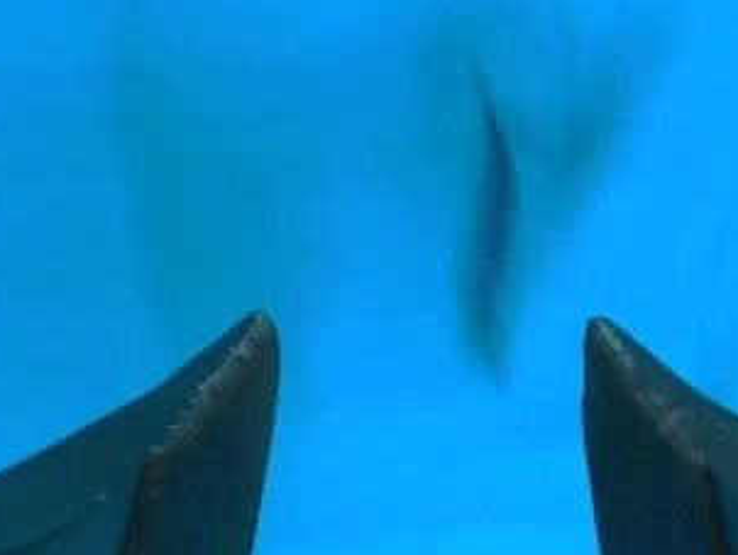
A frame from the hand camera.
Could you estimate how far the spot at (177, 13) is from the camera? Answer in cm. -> ~21.2 centimetres
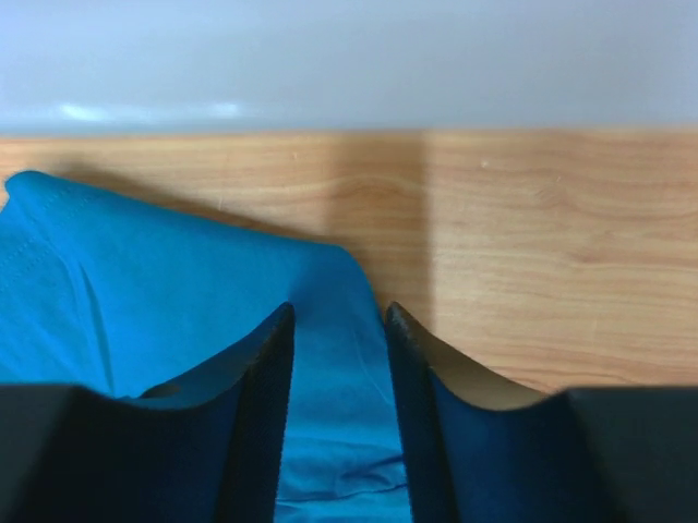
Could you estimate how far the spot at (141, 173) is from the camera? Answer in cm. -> ~14.4 centimetres
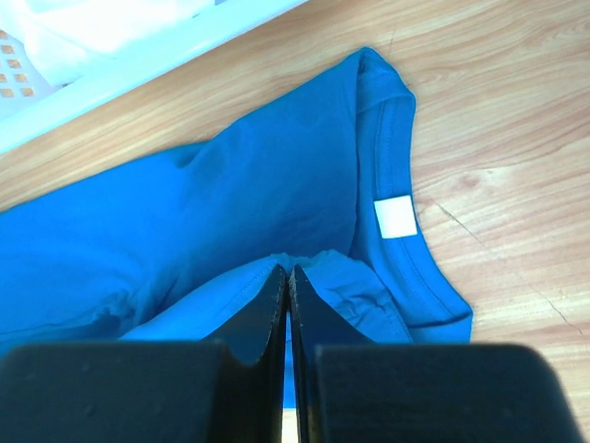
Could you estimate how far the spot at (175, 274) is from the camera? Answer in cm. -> ~30.2 centimetres
